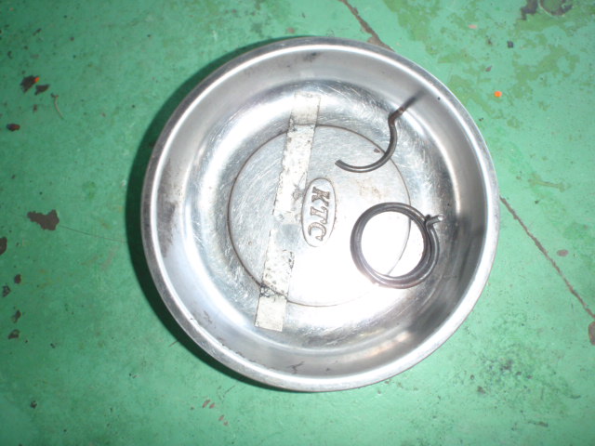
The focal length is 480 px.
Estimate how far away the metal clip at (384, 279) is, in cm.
22.3
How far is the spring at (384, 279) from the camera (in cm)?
22.3
